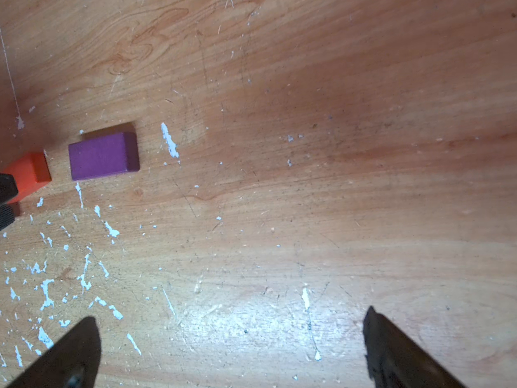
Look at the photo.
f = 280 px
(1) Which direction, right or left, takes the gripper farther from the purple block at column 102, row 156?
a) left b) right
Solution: b
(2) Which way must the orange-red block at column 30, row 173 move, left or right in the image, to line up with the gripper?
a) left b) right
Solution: b
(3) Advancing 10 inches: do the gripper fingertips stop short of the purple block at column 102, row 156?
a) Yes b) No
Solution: b
